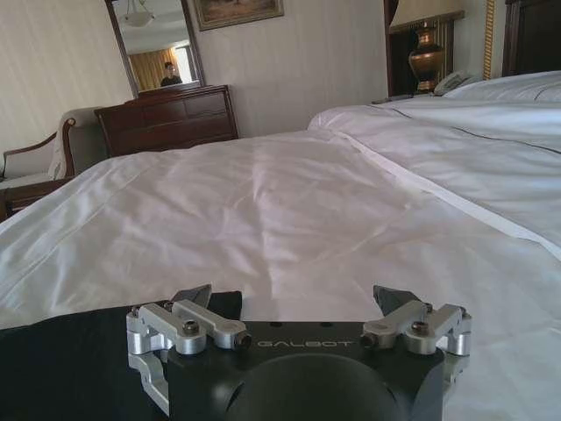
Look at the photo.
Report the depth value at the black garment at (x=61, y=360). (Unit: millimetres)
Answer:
351 mm
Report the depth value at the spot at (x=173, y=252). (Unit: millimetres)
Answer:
576 mm
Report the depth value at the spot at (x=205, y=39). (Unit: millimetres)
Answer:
3235 mm
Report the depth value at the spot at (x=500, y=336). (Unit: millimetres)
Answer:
293 mm
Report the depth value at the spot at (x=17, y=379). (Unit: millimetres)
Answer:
330 mm
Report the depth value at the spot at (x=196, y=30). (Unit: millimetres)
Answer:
3194 mm
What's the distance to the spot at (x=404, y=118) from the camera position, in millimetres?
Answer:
971 mm
